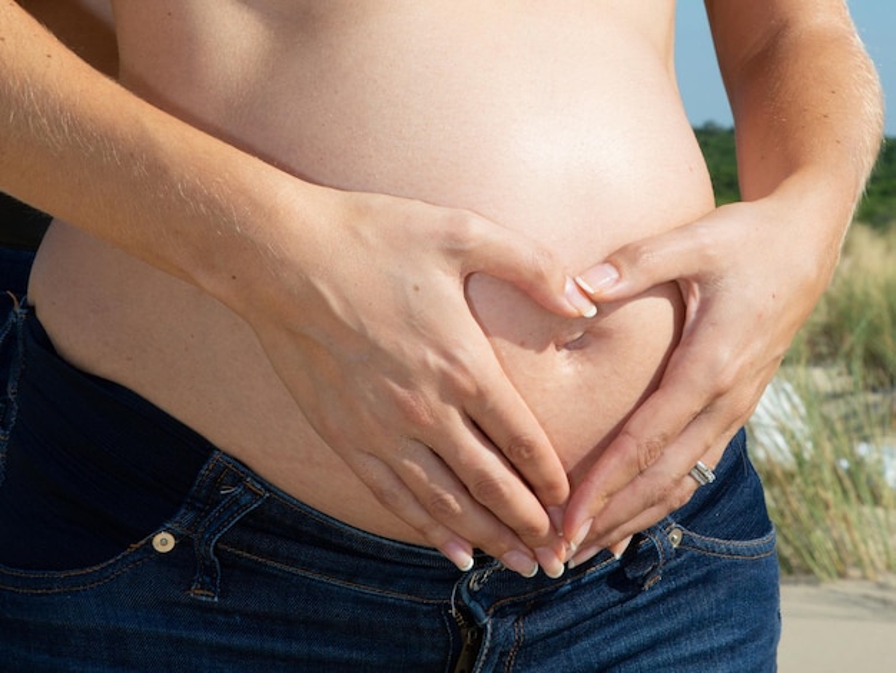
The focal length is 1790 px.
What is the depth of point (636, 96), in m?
0.765
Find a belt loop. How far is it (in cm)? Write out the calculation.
Location: (216, 529)
Opposite edges: (193, 596), (245, 478)
Apparent span = √((245 − 193)² + (596 − 478)²) = 129 px
Physical span ≈ 5.2 cm
Distance from the camera = focal length × physical span ÷ apparent span = 1790 × 5.2 ÷ 129 = 72.2 cm
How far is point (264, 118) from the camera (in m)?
0.724
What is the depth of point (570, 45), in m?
0.758
